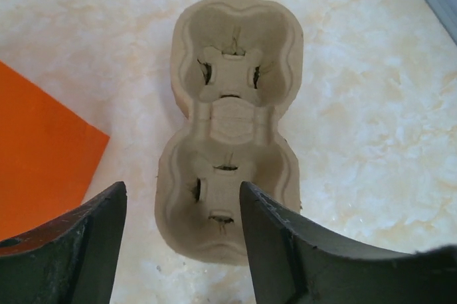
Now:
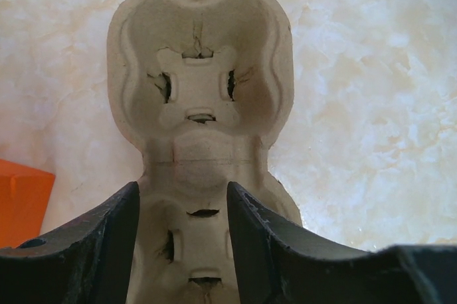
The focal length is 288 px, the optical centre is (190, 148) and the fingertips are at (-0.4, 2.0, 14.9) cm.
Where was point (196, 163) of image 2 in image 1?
[226, 119]
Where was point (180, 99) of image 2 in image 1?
[217, 83]
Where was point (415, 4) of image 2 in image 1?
[408, 35]
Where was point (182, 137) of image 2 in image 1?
[218, 101]
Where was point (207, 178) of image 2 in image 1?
[233, 130]
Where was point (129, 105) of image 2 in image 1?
[183, 76]
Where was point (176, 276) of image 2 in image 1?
[199, 212]
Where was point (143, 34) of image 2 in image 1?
[197, 32]
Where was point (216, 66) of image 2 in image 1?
[246, 61]
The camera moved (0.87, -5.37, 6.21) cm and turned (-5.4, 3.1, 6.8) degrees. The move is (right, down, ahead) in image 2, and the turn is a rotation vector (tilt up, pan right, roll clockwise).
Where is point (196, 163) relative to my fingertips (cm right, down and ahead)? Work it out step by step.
Same point in image 1: (226, 119)
Lens distortion: small
With the camera's turn undone = (226, 119) rotated by (5.4, -3.1, -6.8) degrees = (205, 88)
Disparity in y = 88 - 163 = -75 px
Pixels from centre = 88 - 148 = -60 px
Depth = (focal length * move down - pixels from centre * move ahead) / disparity = (288 * (-5.37) - (-60) * 6.21) / (-75) = (-1546.56 - (-372.6)) / (-75) = -1173.96 / (-75) = 15.7 cm
Right of the camera = (x - centre x) * depth / focal length = (196 - 190) * 15.7 / 288 = 0.3 cm
Down from the camera = (y - centre y) * depth / focal length = (163 - 148) * 15.7 / 288 = 0.8 cm
Offset = (right, down, depth) - fingertips = (0.3, 0.8, 15.7) - (-0.4, 2.0, 14.9) = (0.7, -1.2, 0.8) cm
Between the fingers? maybe
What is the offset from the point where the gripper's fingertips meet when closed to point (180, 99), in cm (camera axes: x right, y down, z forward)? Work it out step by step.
Same point in image 1: (217, 83)
Lens distortion: small
With the camera's turn undone = (217, 83) rotated by (5.4, -3.1, -6.8) degrees = (192, 52)
Disparity in y = 52 - 99 = -47 px
Pixels from centre = 52 - 148 = -96 px
Depth = (focal length * move down - pixels from centre * move ahead) / disparity = (288 * (-5.37) - (-96) * 6.21) / (-47) = (-1546.56 - (-596.16)) / (-47) = -950.4 / (-47) = 20.2 cm
Right of the camera = (x - centre x) * depth / focal length = (180 - 190) * 20.2 / 288 = -0.7 cm
Down from the camera = (y - centre y) * depth / focal length = (99 - 148) * 20.2 / 288 = -3.4 cm
Offset = (right, down, depth) - fingertips = (-0.7, -3.4, 20.2) - (-0.4, 2.0, 14.9) = (-0.3, -5.4, 5.3) cm
Between the fingers? no
